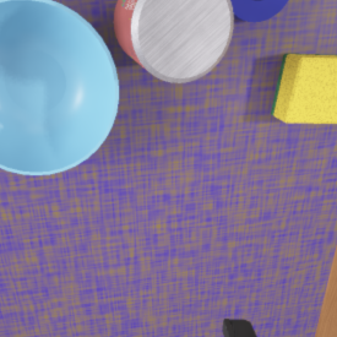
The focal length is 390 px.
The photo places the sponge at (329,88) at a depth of 42.0 centimeters.
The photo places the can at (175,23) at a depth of 28.5 centimeters.
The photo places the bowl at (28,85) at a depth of 37.4 centimeters.
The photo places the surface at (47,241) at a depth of 44.5 centimeters.
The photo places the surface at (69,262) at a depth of 46.3 centimeters.
